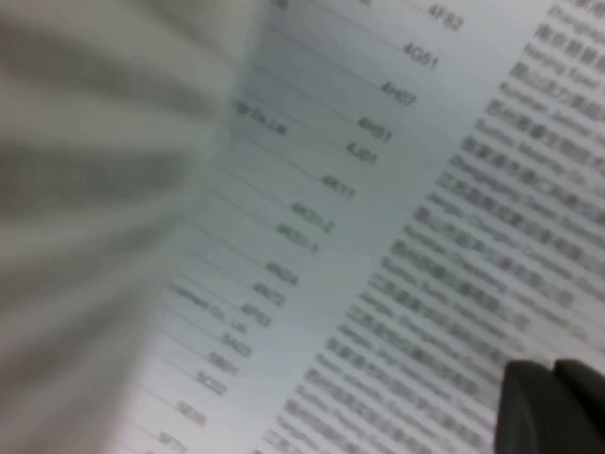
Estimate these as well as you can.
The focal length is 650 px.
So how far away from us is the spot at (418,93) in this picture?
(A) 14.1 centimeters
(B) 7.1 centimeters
(A)
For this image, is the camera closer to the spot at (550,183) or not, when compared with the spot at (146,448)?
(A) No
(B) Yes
(B)
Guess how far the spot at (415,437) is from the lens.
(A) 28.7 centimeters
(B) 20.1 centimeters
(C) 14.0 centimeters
(C)
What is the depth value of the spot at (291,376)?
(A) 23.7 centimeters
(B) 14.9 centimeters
(B)
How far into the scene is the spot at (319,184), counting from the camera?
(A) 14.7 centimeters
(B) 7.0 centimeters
(A)
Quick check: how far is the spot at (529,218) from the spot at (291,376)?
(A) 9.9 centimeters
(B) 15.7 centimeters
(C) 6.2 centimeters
(C)
